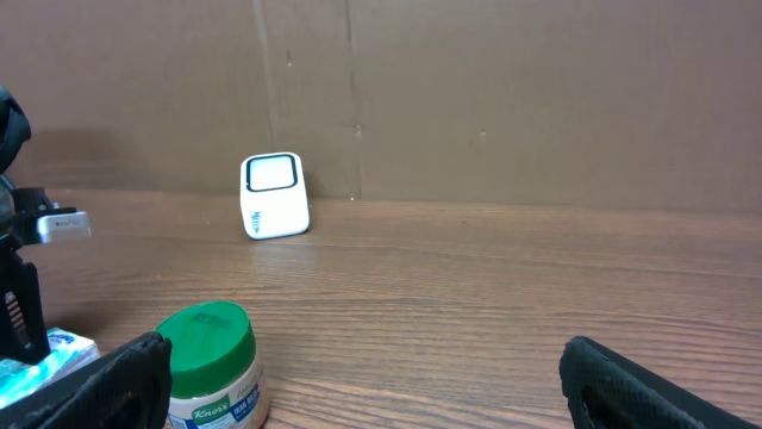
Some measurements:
### How far are the fingers' ends from the jar? Reply in plain English.
The jar is 19.5 cm away.

